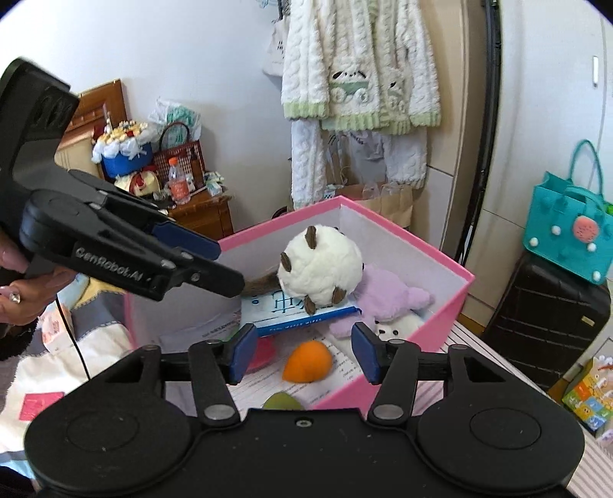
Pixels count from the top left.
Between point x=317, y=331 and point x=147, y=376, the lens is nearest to point x=147, y=376.
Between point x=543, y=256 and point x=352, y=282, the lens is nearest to point x=352, y=282.
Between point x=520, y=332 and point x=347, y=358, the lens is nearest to point x=347, y=358.
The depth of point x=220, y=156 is 122.8cm.
